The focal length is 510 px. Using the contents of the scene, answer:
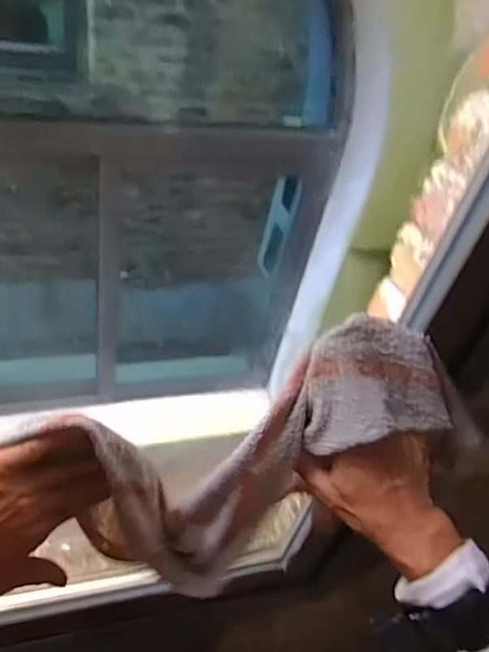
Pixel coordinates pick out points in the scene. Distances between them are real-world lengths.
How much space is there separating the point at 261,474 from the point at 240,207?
2.241 meters

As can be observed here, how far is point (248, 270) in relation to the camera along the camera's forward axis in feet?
8.625

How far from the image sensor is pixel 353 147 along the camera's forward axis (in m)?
1.462

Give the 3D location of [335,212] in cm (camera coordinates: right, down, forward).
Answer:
(23.3, -28.0, 154.8)

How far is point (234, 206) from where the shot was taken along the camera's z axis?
2.543 metres

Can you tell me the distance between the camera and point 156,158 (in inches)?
97.23

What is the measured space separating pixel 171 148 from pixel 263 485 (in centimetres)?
225.7

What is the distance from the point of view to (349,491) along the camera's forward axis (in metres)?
0.375

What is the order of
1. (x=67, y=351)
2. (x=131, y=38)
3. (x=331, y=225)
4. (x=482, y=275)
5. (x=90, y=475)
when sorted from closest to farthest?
1. (x=90, y=475)
2. (x=482, y=275)
3. (x=331, y=225)
4. (x=131, y=38)
5. (x=67, y=351)

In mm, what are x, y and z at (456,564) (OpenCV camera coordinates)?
(146, 169, 351)

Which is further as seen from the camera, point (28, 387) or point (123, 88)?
point (123, 88)

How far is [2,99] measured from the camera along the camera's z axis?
2180 millimetres

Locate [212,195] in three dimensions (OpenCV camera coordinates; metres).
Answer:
(-0.171, -0.554, 2.544)

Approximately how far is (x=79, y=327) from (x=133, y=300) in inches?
13.46

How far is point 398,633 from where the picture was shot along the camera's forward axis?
2.267ft

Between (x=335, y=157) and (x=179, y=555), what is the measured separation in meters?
1.298

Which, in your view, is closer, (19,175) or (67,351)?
(19,175)

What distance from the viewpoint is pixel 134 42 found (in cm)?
216.9

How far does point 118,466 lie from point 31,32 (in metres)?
2.301

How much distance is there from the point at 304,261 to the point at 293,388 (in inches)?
52.14

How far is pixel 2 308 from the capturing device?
8.041ft

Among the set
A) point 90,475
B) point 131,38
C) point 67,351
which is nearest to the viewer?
point 90,475

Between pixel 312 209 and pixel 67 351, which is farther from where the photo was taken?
pixel 67 351
